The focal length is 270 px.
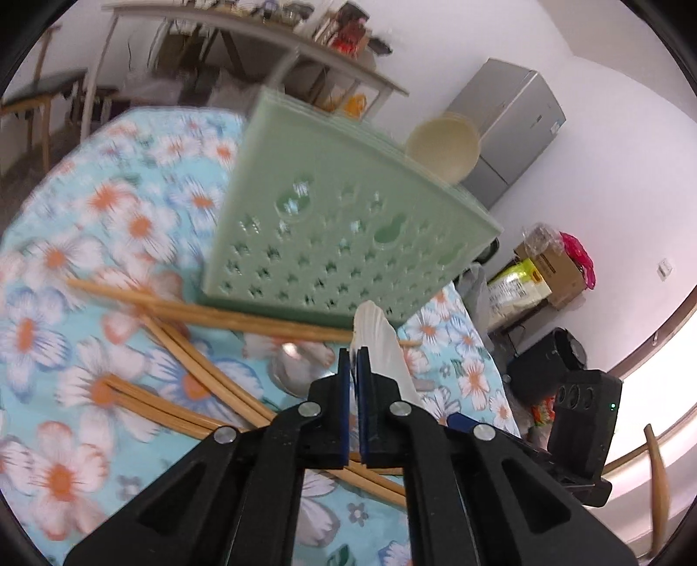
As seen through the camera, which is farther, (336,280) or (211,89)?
(211,89)

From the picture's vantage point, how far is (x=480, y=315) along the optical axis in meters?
1.169

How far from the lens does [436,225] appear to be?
0.154 meters

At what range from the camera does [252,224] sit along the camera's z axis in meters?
0.123

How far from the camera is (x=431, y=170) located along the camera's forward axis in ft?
0.566

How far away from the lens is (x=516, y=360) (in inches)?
54.59

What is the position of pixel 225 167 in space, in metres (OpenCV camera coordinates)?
(-0.137, -0.140, 0.252)

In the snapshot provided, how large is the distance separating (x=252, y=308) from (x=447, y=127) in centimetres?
18.0

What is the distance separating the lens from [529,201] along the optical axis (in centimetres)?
172.3

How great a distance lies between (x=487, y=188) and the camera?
1810 millimetres

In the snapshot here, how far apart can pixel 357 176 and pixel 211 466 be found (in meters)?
0.124

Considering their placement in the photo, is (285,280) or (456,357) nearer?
(285,280)

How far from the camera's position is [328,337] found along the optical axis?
7.84 inches

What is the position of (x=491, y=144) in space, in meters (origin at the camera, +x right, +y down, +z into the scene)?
(1.018, -1.065, 1.496)

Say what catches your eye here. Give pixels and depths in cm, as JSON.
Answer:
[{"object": "green star-pierced utensil basket", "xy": [340, 231], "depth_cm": 14.1}, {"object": "white plastic rice spoon", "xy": [376, 344], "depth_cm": 12.5}, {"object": "cream bowl-shaped utensil", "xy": [444, 146], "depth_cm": 15.7}, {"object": "grey cabinet", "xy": [509, 126], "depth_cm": 137.6}]

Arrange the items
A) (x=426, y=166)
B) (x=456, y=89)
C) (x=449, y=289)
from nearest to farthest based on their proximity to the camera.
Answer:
(x=426, y=166), (x=449, y=289), (x=456, y=89)

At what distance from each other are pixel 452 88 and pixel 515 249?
4.812 feet

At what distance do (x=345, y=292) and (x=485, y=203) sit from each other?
221.0 cm
